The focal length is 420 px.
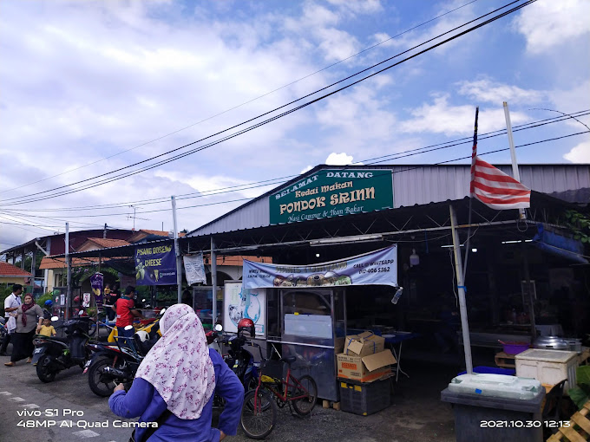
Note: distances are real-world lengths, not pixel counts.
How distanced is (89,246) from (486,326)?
2501 cm

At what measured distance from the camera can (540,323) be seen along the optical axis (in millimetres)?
11078

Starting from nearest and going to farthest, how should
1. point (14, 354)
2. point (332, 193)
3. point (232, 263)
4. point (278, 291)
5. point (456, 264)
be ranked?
1. point (456, 264)
2. point (278, 291)
3. point (14, 354)
4. point (332, 193)
5. point (232, 263)

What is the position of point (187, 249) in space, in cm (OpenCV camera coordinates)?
(-306, 81, 1198)

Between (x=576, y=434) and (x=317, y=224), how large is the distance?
5.44 m

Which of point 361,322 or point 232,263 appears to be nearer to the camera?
point 361,322

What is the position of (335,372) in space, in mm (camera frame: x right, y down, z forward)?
(704, 2642, 7312)

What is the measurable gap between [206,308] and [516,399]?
27.9ft

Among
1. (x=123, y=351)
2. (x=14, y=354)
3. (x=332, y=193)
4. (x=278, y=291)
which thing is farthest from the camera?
(x=332, y=193)

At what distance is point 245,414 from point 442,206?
431 centimetres

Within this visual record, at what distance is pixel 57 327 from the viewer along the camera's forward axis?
1096 cm

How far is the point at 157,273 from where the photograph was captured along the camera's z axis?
12.7 m

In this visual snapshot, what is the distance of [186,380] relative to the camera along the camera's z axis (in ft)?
7.67

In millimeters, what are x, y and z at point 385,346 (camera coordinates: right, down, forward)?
(2097, 2900, 9695)

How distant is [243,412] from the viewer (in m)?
5.95

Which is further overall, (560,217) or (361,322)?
(361,322)

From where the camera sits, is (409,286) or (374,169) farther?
(409,286)

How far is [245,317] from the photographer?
912 centimetres

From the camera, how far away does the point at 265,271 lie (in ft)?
28.5

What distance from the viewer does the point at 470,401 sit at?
4.46 m

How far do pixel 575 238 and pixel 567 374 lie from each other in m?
2.91

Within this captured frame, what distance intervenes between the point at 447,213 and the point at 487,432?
4215mm

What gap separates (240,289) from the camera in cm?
938
